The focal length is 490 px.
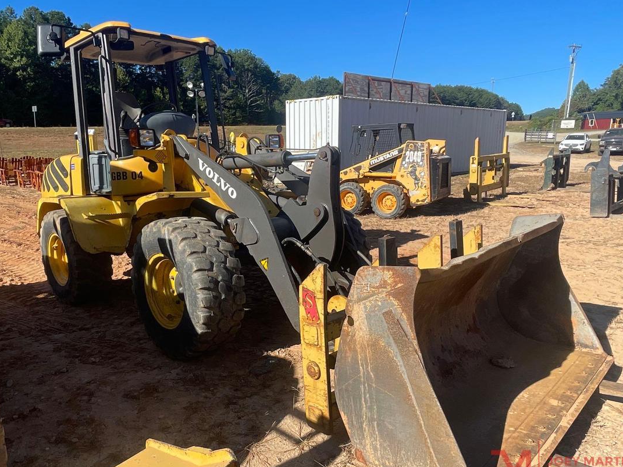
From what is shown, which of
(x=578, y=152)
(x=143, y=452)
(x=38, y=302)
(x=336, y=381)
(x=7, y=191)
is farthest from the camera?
(x=578, y=152)

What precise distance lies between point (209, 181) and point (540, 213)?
9.77 meters

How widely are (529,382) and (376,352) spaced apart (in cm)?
140

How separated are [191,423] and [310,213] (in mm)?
1753

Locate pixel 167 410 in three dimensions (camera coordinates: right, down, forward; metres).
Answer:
(-0.98, 1.20, 3.30)

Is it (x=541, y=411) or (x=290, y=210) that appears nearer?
(x=541, y=411)

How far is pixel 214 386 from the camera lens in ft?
11.8

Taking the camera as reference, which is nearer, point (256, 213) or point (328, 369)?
point (328, 369)

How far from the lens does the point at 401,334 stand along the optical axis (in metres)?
2.38

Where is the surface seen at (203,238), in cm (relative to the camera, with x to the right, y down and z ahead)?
(-80, 3, 363)

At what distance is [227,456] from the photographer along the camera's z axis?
1894 millimetres

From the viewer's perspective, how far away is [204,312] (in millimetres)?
3405

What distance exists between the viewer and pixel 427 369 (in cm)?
290

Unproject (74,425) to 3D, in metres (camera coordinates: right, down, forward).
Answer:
(-1.53, 1.24, 3.13)

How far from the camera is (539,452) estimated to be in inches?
99.2

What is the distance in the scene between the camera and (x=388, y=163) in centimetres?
1142

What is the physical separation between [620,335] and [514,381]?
6.25 feet

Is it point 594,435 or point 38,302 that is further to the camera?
point 38,302

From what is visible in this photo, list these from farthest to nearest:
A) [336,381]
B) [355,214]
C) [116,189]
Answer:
[355,214] > [116,189] > [336,381]

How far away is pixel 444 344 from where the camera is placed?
130 inches

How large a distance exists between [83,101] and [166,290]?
2.18m

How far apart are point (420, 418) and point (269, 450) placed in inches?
41.8

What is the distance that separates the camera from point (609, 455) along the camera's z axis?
2.84 m
